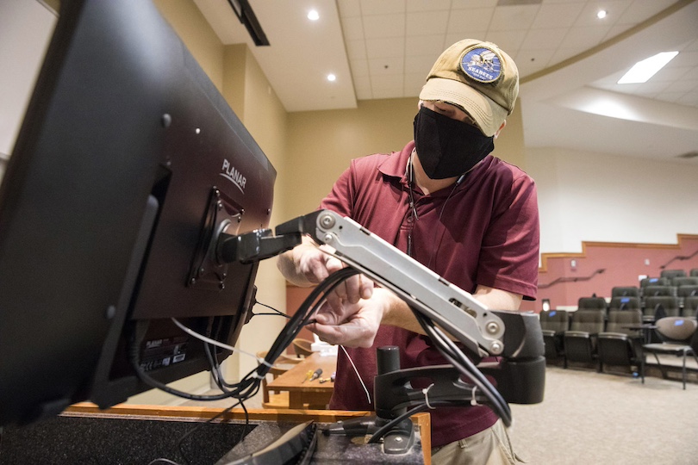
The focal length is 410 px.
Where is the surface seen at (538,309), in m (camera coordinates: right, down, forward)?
(3.80, 1.55, 8.30)

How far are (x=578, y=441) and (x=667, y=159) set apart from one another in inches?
370

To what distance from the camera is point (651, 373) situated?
538 cm

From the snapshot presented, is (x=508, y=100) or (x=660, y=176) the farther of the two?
(x=660, y=176)

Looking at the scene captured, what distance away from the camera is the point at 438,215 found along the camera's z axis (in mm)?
1013

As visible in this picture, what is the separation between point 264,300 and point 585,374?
442 cm

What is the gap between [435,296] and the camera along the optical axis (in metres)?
0.50

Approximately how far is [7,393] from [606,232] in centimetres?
1088

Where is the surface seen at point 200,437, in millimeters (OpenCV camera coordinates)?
(-262, 362, 728)

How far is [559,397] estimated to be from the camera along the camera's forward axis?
4.42 metres

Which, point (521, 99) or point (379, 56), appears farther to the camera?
point (521, 99)

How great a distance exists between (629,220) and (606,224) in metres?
0.71

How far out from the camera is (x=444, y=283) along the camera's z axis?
50 centimetres

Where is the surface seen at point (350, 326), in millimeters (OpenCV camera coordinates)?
(2, 149, 653)

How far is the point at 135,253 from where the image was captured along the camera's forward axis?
0.39 metres

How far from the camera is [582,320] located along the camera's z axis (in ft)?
20.3

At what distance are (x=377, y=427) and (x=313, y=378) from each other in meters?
1.60

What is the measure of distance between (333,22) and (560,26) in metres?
2.77

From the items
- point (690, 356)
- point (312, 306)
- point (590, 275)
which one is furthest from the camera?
point (590, 275)

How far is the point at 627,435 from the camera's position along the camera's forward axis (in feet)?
10.7

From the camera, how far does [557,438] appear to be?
10.7ft

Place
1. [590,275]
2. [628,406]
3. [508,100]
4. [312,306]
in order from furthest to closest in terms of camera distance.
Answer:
[590,275]
[628,406]
[508,100]
[312,306]
